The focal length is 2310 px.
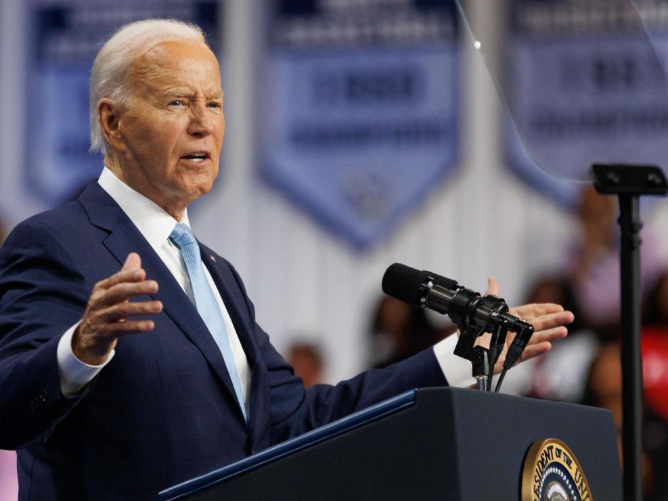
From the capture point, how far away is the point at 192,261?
13.3 feet

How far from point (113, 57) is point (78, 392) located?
110cm

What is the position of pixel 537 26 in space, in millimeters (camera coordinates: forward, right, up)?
(8044, 707, 781)

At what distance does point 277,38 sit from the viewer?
12375 millimetres

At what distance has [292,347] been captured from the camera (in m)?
11.9

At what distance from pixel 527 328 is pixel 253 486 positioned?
0.61 m

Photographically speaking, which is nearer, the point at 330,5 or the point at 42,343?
the point at 42,343

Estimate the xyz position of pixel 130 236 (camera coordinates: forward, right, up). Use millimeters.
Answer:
(3892, -344, 23)

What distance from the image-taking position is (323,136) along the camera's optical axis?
39.8 ft

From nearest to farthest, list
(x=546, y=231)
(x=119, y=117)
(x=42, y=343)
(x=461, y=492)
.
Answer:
(x=461, y=492) < (x=42, y=343) < (x=119, y=117) < (x=546, y=231)

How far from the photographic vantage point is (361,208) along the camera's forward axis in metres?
12.1

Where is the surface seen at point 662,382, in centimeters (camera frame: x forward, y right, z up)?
(983, 140, -56)

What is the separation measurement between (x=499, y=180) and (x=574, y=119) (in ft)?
14.3

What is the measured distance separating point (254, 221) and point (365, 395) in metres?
8.25

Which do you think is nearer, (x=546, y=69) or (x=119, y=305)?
(x=119, y=305)

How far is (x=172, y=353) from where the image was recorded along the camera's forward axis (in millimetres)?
3592

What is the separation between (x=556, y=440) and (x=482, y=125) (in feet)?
28.8

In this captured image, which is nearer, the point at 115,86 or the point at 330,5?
the point at 115,86

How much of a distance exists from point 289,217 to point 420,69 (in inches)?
44.7

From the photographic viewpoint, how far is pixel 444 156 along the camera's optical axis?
11.9 meters

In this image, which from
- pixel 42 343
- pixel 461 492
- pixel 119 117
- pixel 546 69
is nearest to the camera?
pixel 461 492

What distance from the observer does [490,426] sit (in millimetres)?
2905

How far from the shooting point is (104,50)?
13.7 feet
